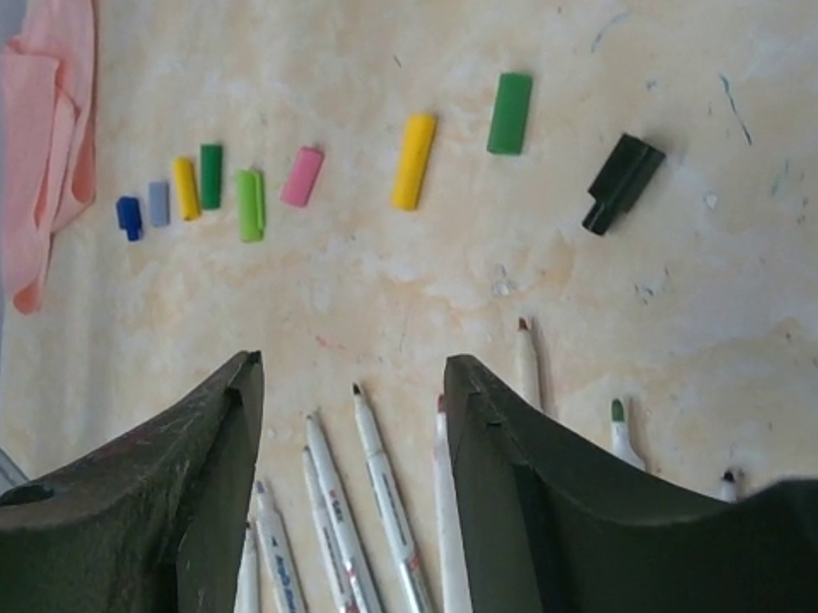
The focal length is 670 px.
Seen from the wrist camera, the bare pens are offset from the fingertips by 0.3 in to the right.
The camera depth at the pen caps is 11.4 in.
To line the gripper up with the pen caps, it needs to move 0.9 in to the right.
The bare pens lie ahead of the gripper tips, along the gripper axis, by 1.5 in.
